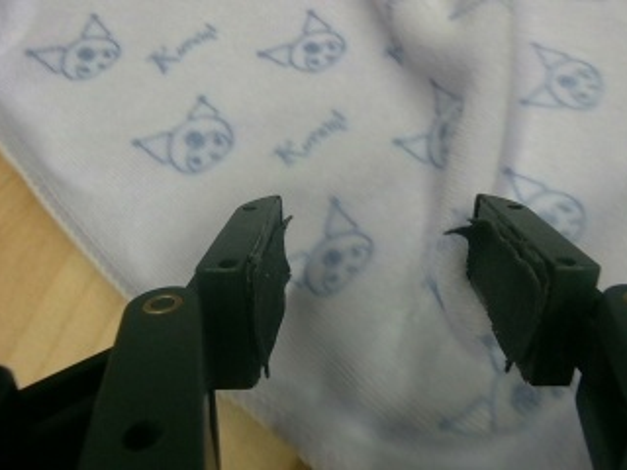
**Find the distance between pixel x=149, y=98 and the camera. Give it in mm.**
147 mm

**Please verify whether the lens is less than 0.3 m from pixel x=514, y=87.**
yep

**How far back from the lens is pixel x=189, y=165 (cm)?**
13.2 cm

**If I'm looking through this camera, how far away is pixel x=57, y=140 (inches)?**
5.5 in

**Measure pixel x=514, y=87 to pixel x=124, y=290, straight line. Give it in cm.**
13.0 cm

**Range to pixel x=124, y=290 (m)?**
0.116 m

